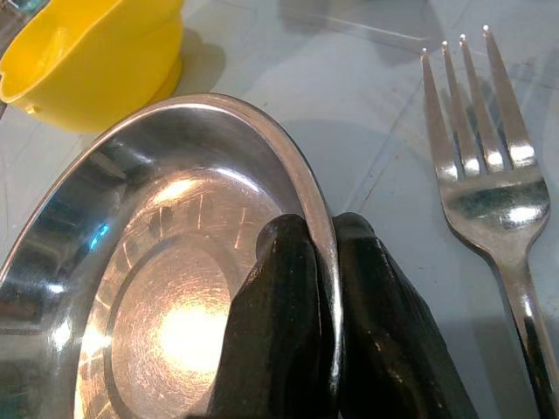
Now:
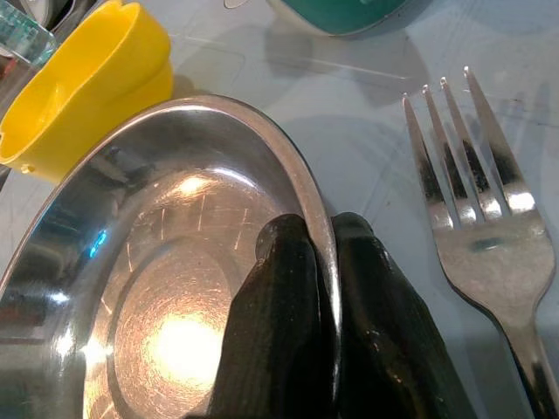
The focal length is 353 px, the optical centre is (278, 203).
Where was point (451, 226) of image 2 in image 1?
[455, 177]
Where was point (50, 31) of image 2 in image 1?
out of view
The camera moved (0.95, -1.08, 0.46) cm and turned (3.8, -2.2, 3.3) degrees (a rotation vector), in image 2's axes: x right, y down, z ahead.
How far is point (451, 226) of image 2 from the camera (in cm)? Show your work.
Same point in image 1: (455, 177)
Lens distortion: small
Corrected for the turn = (455, 177) rotated by (-3.8, 2.2, -3.3) degrees = (470, 189)
Disparity in y = 189 - 226 = -37 px
Pixels from centre = 189 - 203 = -14 px
Depth = (focal length * move down - pixels from centre * move ahead) / disparity = (353 * (-1.08) - (-14) * 0.46) / (-37) = (-381.24 - (-6.44)) / (-37) = -374.8 / (-37) = 10.1 cm
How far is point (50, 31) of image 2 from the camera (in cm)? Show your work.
Same point in image 1: out of view, so can't triangulate
Depth: about 55.8 cm
